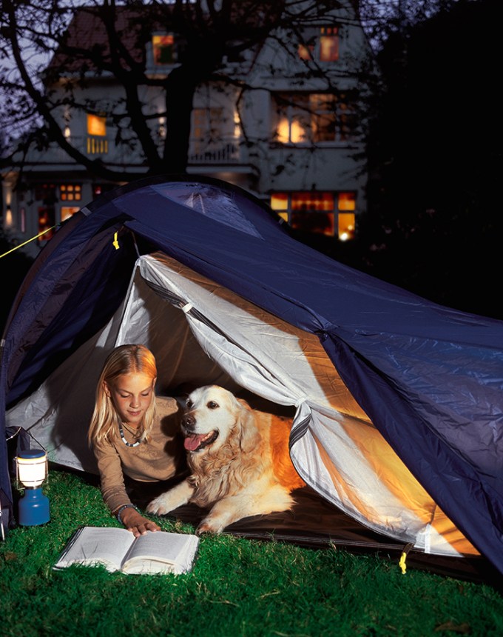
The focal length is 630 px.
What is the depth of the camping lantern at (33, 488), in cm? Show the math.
Opposite edges: (30, 450), (34, 526)
Actual span ~ 38.1 cm
Span in the image = sqrt((34 - 30)**2 + (526 - 450)**2) = 76 px
Depth = focal length * actual span / span in the image = 630 * 38.1 / 76 = 315.8 cm
